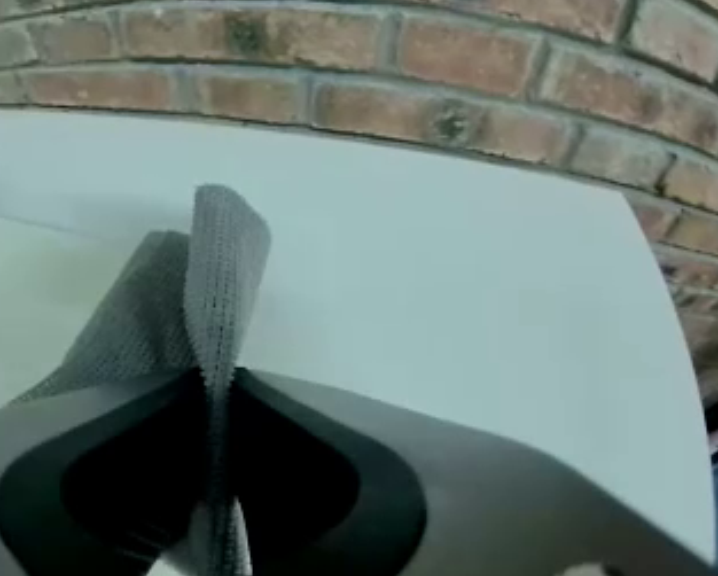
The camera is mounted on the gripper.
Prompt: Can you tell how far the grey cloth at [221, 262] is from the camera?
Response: Approximately 10.4 centimeters

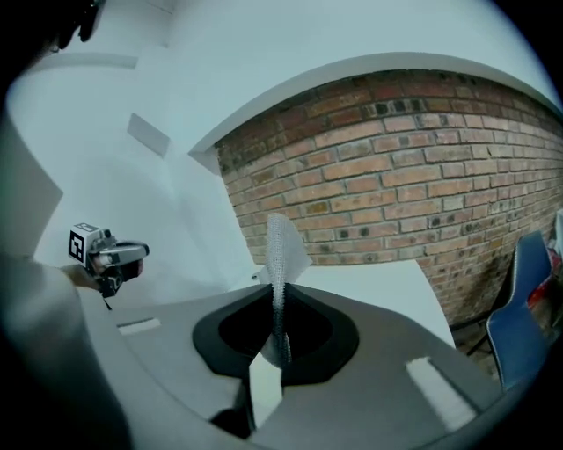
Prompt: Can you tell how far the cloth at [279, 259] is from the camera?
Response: Approximately 10.1 centimeters

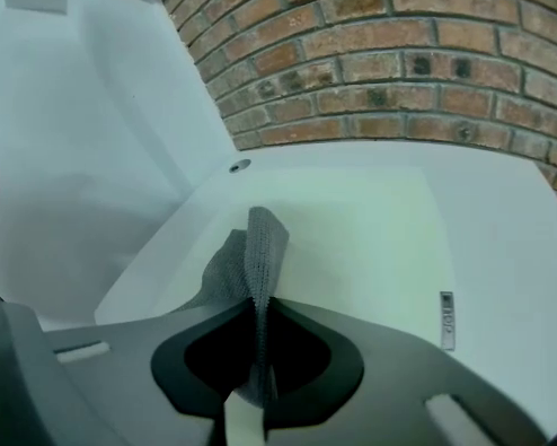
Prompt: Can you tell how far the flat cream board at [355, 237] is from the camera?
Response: Approximately 20.1 centimeters

